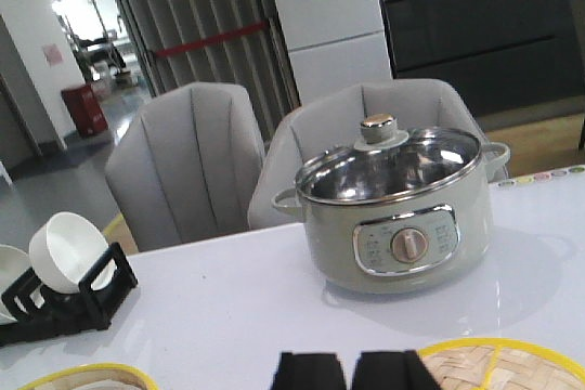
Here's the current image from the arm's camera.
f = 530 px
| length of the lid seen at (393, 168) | 23.1 centimetres |
